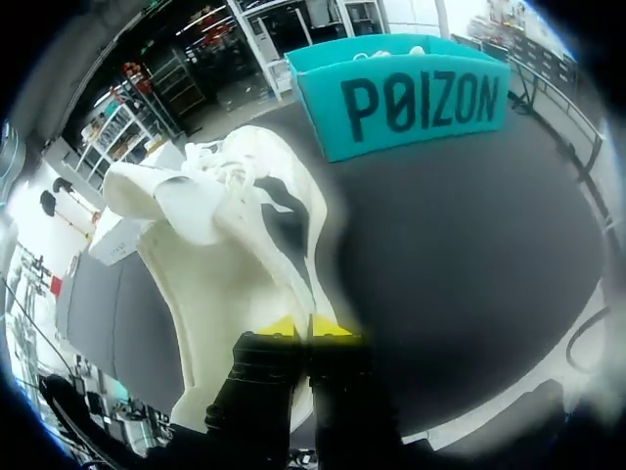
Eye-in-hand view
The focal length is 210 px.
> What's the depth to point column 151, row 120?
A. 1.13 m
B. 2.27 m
B
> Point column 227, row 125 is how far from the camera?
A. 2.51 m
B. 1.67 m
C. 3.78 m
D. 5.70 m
A
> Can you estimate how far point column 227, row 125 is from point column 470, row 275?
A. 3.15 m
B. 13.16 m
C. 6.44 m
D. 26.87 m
A
